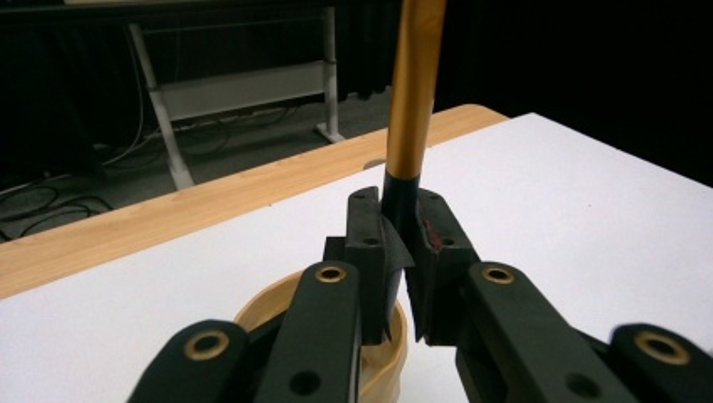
Estimate, in the real 3D scene, the distance from the surface at 619,318 to the surface at 607,329. (in cm) approx. 1.7 cm
I want to know how far the surface at 419,68 is from the camera. (in cm) approx. 7.3 cm
The surface at 619,318 — depth (cm)? approx. 25.0 cm
How far back from the lens is the surface at 316,123 (cm)? approx. 206.9 cm
distance from camera to the surface at 607,329 (cm)? approx. 24.2 cm
What depth would a depth sensor at the camera report for the surface at 42,378 (cm)? approx. 21.0 cm
